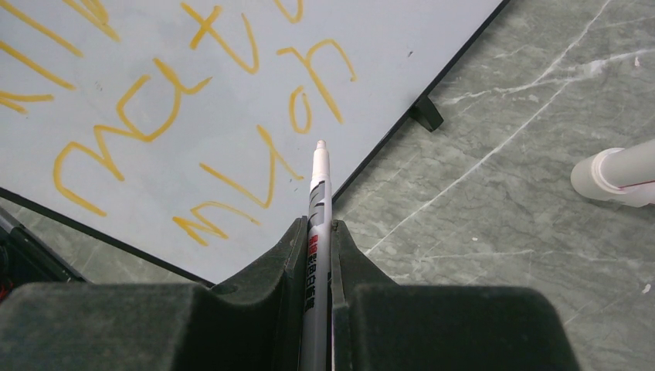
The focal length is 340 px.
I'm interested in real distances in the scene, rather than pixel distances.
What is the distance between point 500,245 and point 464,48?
0.573ft

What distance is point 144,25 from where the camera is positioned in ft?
0.670

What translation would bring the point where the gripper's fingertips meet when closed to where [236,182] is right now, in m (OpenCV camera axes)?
(-0.071, -0.020, 0.116)

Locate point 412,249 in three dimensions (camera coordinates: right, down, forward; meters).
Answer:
(0.072, 0.059, 0.305)

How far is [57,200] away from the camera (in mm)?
221

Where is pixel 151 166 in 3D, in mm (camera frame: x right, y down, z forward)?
(-128, -12, 235)

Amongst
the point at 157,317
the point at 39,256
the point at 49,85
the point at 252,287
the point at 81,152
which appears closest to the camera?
the point at 157,317

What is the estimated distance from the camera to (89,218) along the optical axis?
9.16 inches

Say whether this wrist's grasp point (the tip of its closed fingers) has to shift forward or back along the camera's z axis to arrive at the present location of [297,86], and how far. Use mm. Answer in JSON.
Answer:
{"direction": "forward", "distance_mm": 108}

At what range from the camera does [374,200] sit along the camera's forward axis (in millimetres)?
320

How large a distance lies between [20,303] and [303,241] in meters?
0.087

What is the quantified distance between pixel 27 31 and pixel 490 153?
33.8cm

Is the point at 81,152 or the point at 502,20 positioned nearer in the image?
the point at 81,152

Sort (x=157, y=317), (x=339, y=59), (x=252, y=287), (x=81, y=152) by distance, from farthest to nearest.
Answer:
(x=339, y=59) > (x=81, y=152) > (x=252, y=287) > (x=157, y=317)

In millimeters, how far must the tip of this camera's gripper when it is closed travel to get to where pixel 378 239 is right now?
174

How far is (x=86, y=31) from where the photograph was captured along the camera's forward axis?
195 millimetres

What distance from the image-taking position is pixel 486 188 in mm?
297

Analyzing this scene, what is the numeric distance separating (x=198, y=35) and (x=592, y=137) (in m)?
0.322

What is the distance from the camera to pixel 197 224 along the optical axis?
0.872ft

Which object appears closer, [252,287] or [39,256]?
[252,287]

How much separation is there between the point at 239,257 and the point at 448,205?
7.51 inches

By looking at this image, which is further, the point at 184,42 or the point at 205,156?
the point at 205,156

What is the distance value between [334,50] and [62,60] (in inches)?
6.96

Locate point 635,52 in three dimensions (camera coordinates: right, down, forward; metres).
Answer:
(0.258, -0.112, 0.284)

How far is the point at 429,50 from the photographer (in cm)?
28.3

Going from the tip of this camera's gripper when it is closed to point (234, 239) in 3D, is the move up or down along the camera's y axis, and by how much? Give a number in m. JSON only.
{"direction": "down", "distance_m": 0.028}

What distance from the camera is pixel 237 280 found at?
8.0 centimetres
